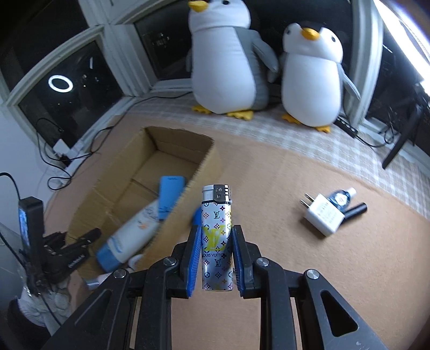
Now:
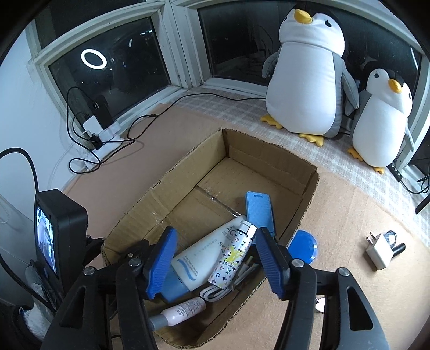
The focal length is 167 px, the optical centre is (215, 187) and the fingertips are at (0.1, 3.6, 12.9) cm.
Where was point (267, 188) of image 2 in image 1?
[187, 170]
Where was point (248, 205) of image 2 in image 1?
[161, 188]
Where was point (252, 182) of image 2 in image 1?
[175, 167]
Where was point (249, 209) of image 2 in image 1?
[161, 191]
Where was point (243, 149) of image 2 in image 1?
[164, 140]
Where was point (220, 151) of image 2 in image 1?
[148, 146]
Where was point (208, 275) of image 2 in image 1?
[130, 248]
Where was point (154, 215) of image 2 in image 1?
[101, 208]
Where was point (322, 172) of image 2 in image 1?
[245, 144]
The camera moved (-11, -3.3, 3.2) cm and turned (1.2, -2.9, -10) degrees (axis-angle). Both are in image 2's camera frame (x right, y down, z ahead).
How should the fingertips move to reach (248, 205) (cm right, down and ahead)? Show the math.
In image 1: (161, 188)
Lens distortion: small
With the camera's turn undone = (161, 188) rotated by (-1.2, 2.9, 10) degrees = (170, 183)
Parallax in x = 170 - 248 = -78 px
Pixels from centre = 170 - 215 = -45 px
Depth = (focal length · move right - pixels from centre · move ahead) / parallax = (167 · (-11) - (-45) · 3.2) / (-78) = (-1837 - (-144)) / (-78) = -1693 / (-78) = 21.7 cm
Right of the camera = (x - centre x) · depth / focal length = (248 - 215) · 21.7 / 167 = 4.3 cm
Down from the camera = (y - centre y) · depth / focal length = (205 - 187) · 21.7 / 167 = 2.3 cm
Offset = (right, down, depth) - fingertips = (4.3, 2.3, 21.7) - (0.1, 3.6, 12.9) = (4.2, -1.3, 8.8) cm
Between the fingers? no
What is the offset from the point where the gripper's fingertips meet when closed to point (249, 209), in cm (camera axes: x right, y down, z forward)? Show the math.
In image 1: (161, 191)
Lens distortion: small
With the camera's turn undone = (161, 191) rotated by (-1.2, 2.9, 10) degrees = (170, 186)
Parallax in x = 170 - 249 = -79 px
Pixels from centre = 170 - 215 = -45 px
Depth = (focal length · move right - pixels from centre · move ahead) / parallax = (167 · (-11) - (-45) · 3.2) / (-79) = (-1837 - (-144)) / (-79) = -1693 / (-79) = 21.4 cm
Right of the camera = (x - centre x) · depth / focal length = (249 - 215) · 21.4 / 167 = 4.4 cm
Down from the camera = (y - centre y) · depth / focal length = (209 - 187) · 21.4 / 167 = 2.8 cm
Offset = (right, down, depth) - fingertips = (4.4, 2.8, 21.4) - (0.1, 3.6, 12.9) = (4.3, -0.8, 8.5) cm
Between the fingers? no
